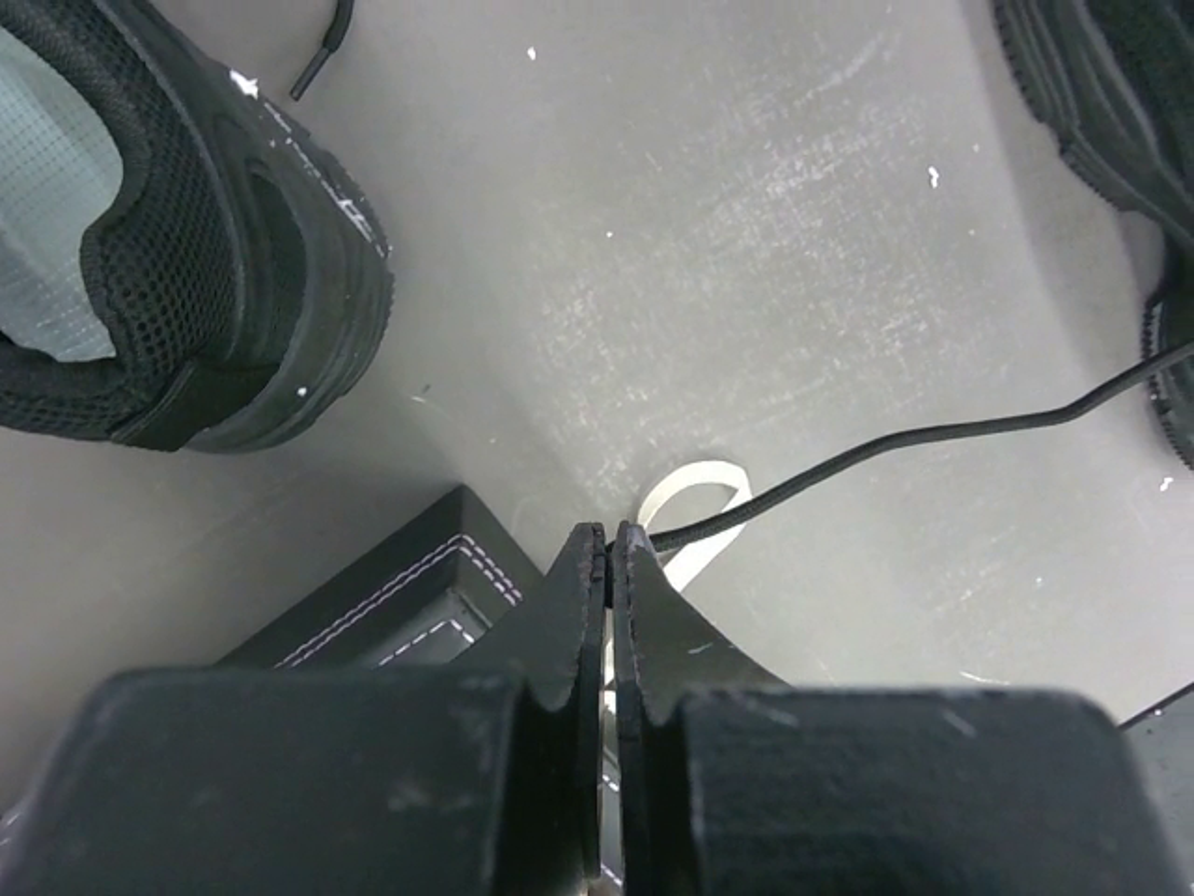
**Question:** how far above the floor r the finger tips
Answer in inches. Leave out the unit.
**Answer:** 4.3

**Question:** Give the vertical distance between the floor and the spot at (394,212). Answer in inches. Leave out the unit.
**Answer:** 0.0

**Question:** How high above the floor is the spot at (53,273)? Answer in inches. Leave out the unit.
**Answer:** 1.9

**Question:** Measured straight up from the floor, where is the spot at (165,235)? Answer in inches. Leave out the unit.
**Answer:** 4.1

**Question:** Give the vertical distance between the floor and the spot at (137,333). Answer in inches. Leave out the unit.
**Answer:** 4.4

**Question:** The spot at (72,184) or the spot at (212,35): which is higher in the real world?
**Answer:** spot at (72,184)

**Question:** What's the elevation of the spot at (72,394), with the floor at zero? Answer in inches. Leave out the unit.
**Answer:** 4.5

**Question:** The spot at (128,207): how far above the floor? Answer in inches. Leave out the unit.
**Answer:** 4.1

